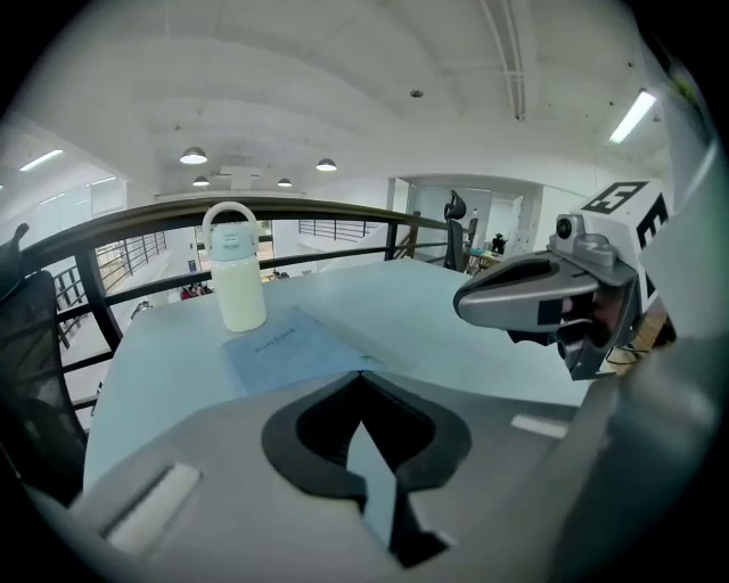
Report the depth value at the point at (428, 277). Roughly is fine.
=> 714mm
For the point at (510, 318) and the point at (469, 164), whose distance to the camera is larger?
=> the point at (469, 164)
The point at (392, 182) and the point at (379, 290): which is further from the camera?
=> the point at (392, 182)
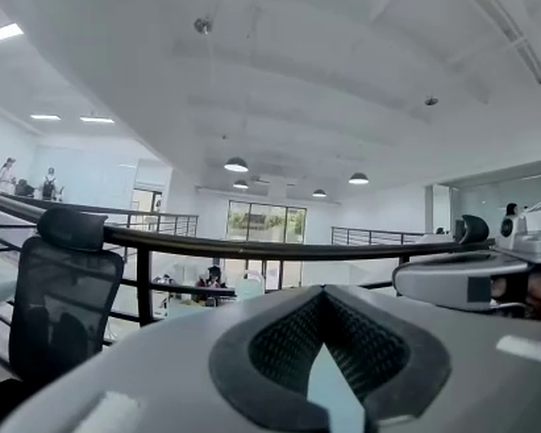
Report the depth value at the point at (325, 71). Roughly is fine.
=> 2785mm
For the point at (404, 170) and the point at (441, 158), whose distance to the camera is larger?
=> the point at (404, 170)
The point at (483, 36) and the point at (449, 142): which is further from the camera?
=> the point at (449, 142)
